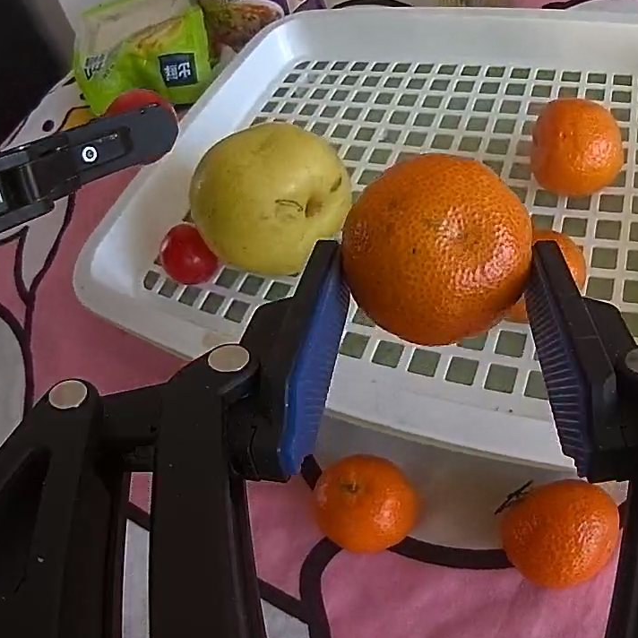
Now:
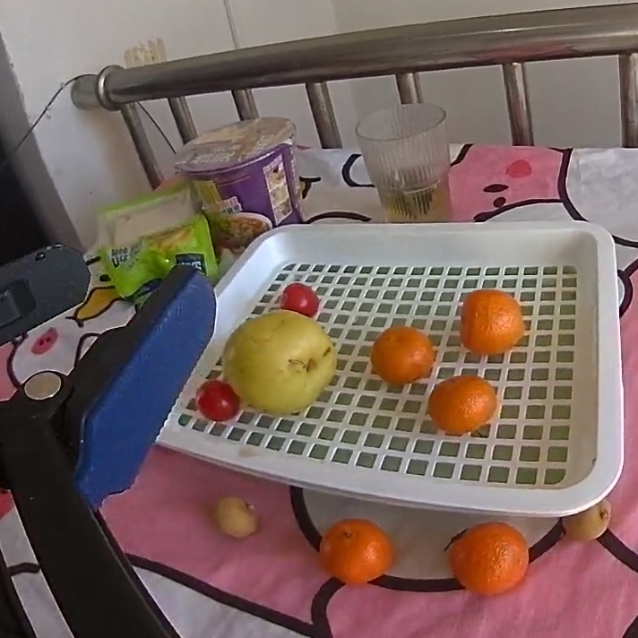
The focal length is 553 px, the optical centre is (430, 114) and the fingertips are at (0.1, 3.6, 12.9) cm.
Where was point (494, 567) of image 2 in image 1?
[572, 557]
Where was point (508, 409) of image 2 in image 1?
[598, 283]
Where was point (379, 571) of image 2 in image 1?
[396, 537]
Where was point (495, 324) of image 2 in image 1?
[589, 152]
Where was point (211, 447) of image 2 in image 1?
[173, 329]
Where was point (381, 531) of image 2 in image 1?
[402, 478]
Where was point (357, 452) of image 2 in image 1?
[374, 342]
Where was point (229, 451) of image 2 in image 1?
[194, 337]
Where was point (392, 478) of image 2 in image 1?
[422, 396]
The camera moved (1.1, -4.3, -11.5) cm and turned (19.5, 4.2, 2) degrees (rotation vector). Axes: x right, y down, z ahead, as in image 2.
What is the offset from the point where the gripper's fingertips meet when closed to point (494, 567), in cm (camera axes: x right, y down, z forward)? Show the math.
Same point in image 1: (572, 557)
Lens distortion: noticeable, but triangulation still works here
With the camera's turn undone = (572, 557) rotated by (-19.5, -4.2, -2) degrees = (611, 978)
Disparity in y = 978 - 567 = 411 px
Pixels from centre = 978 - 114 = 864 px
Depth = (focal length * move down - pixels from centre * move ahead) / disparity = (553 * (-4.3) - 864 * (-11.5)) / 411 = (-2377.9 - (-9936)) / 411 = 7558.1 / 411 = 18.4 cm
Right of the camera ~ 2.9 cm
Down from the camera ~ 20.3 cm
From the fingertips = (right, down, depth) - fingertips = (2.9, 20.3, 18.4) - (0.1, 3.6, 12.9) = (2.8, 16.7, 5.5) cm
Between the fingers? no
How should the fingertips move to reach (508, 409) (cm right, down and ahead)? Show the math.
Same point in image 1: (598, 283)
Lens distortion: too large to triangulate
Depth ~ 30.3 cm
Right of the camera ~ 4.8 cm
Down from the camera ~ 18.1 cm
From the fingertips = (right, down, depth) - fingertips = (4.8, 18.1, 30.3) - (0.1, 3.6, 12.9) = (4.7, 14.5, 17.4) cm
Between the fingers? no
